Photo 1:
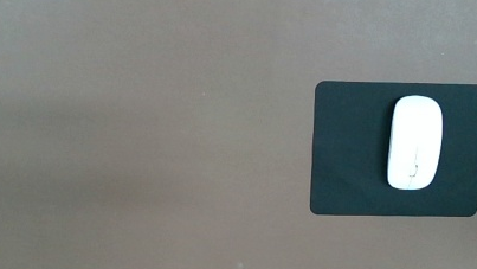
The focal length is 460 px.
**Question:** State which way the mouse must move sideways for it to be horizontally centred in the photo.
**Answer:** Left

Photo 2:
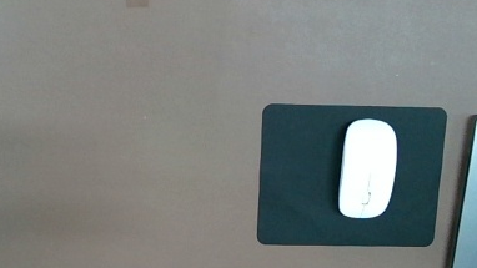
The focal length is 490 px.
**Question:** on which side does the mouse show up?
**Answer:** Right

